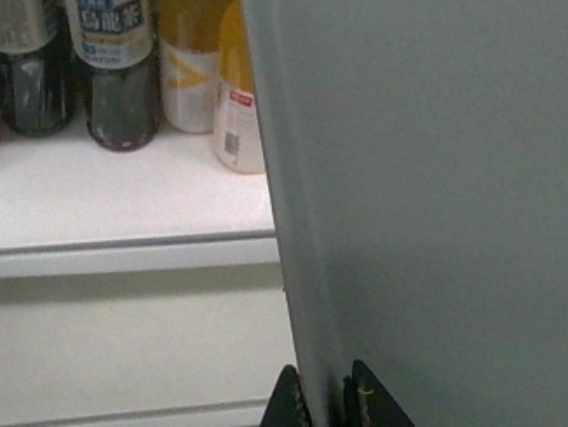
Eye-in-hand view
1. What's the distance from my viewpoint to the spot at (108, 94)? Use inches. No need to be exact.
~22 in.
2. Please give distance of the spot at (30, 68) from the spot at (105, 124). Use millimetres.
~75 mm.
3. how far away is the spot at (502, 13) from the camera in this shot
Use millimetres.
~159 mm.
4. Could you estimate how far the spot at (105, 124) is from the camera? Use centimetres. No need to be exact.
~60 cm.
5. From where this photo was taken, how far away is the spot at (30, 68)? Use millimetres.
~561 mm.
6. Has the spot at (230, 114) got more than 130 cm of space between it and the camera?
No.
